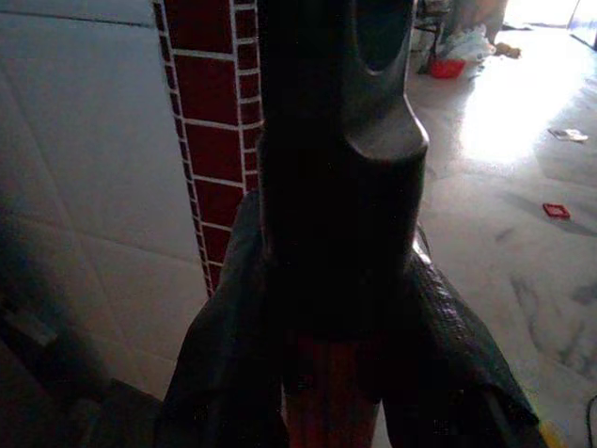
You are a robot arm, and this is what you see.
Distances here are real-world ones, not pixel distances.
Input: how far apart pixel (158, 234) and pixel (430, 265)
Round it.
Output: About 35 cm, straight-line.
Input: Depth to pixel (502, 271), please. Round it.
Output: I'd say 106 cm.
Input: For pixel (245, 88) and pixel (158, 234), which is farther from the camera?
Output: Pixel (158, 234) lies farther out.
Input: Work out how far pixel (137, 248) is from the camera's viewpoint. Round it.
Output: I'd say 41 cm.
